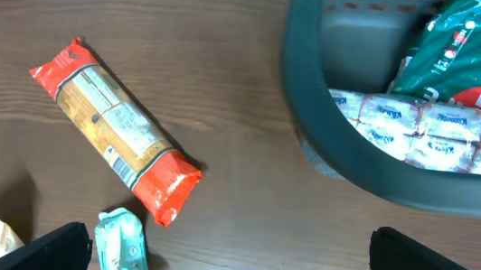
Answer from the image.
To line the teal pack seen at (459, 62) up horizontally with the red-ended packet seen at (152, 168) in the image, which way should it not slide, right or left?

right

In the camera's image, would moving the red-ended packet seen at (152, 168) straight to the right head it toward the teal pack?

yes

